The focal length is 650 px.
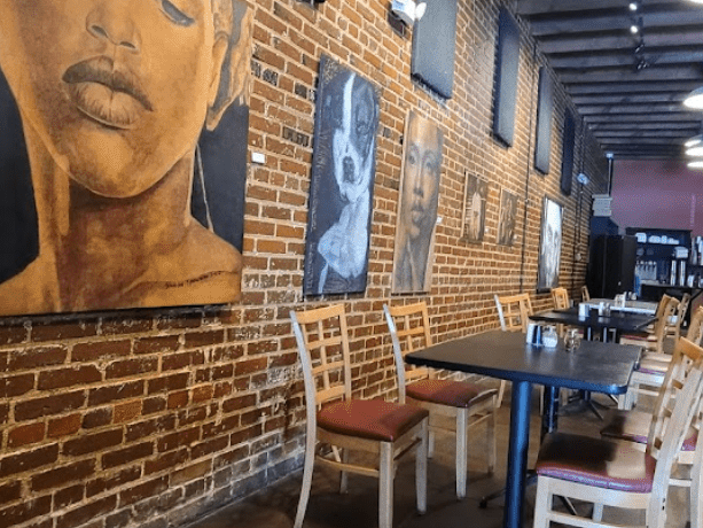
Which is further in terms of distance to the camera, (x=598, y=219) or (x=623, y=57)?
(x=598, y=219)

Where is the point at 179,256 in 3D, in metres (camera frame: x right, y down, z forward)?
(-0.65, -0.04, 2.54)

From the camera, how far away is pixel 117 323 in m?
2.39

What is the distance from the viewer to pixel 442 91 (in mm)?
4790

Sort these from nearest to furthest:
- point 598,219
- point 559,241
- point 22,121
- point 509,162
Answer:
1. point 22,121
2. point 509,162
3. point 559,241
4. point 598,219

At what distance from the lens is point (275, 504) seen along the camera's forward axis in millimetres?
3106

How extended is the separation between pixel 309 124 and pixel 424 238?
1.70m

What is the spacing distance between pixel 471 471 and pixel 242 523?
138cm

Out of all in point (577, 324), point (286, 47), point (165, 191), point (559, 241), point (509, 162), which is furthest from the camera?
point (559, 241)

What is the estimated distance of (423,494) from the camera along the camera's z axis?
3.08 metres

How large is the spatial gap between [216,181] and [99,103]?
2.08 feet

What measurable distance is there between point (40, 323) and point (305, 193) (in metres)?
1.51

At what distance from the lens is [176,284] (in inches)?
100

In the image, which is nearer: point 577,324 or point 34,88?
point 34,88

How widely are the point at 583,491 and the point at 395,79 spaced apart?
110 inches

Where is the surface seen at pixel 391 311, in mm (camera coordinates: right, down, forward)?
(215, 236, 3416)

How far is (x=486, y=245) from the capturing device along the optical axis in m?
6.28

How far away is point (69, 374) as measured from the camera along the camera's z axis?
2.24 m

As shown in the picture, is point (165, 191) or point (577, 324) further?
point (577, 324)

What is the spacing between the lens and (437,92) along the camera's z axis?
4.76 meters

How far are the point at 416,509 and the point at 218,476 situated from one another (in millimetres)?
910

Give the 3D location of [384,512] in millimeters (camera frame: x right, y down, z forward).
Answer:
(137, 952, 2635)

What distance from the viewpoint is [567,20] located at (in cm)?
689
